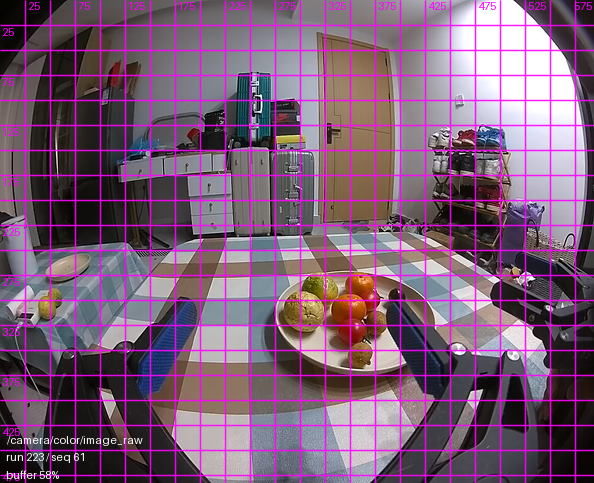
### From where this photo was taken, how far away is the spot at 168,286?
43 cm

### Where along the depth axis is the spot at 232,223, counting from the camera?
217 cm

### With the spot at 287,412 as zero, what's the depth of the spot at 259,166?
182 cm

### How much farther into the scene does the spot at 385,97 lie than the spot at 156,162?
98 cm

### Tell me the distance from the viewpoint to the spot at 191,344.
28 cm

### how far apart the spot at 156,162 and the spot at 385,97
331 cm

